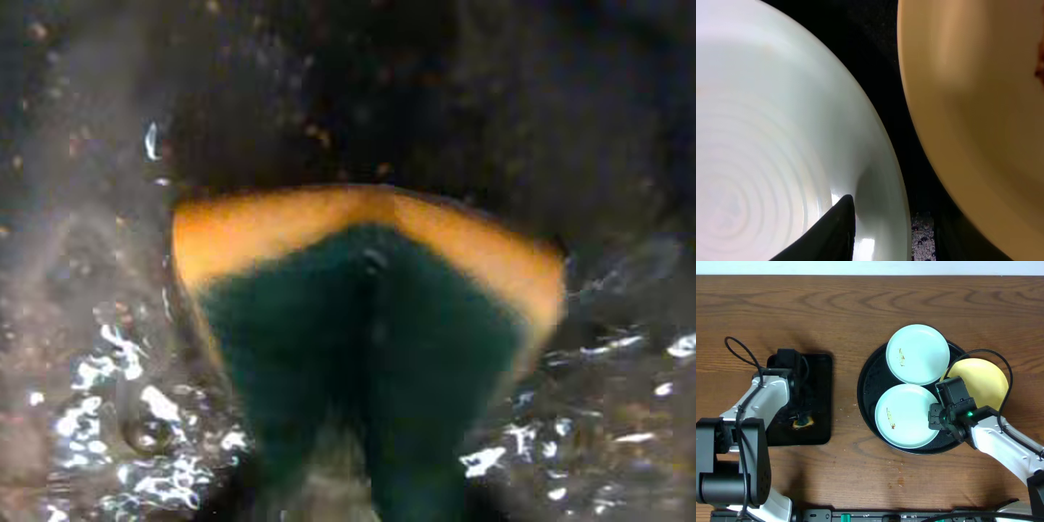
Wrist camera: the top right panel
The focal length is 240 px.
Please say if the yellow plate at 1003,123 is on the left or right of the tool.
Easy: right.
